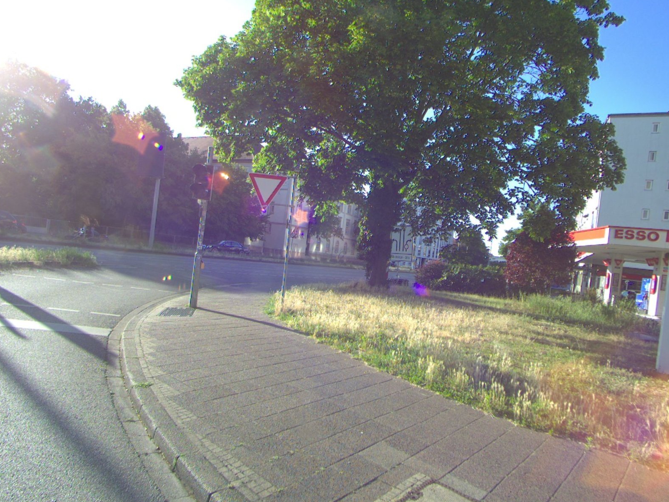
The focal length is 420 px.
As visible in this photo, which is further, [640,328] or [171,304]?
[640,328]

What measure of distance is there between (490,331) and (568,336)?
6.58 ft

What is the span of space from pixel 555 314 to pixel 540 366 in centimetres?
969

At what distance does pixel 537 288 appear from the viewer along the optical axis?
665 inches

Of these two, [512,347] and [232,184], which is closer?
[512,347]

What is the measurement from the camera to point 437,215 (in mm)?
11466

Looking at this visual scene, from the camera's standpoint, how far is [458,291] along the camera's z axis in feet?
69.8

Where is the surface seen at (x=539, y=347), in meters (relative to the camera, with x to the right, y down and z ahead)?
(3.70, 1.68, 7.44)

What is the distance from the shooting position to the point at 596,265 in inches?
1670

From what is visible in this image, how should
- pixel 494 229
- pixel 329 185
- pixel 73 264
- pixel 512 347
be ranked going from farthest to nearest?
pixel 73 264 → pixel 494 229 → pixel 329 185 → pixel 512 347

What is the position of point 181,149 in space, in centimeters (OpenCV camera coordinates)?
(-1837, -1173, 5077)

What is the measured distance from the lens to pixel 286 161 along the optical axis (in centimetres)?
1060

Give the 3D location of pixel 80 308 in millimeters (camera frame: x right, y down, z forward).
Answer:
(-4842, 1053, 8006)

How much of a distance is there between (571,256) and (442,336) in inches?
435

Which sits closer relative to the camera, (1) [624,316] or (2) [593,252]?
(1) [624,316]

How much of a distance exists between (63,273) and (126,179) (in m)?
31.0

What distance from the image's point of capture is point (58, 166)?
41.6 meters

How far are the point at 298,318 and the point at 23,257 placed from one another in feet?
34.4

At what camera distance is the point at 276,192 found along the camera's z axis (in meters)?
8.77

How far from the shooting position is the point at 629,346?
8508 mm

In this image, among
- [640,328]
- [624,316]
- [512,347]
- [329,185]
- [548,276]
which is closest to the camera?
[512,347]

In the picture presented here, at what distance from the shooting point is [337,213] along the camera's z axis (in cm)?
1428

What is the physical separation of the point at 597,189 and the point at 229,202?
40706 mm
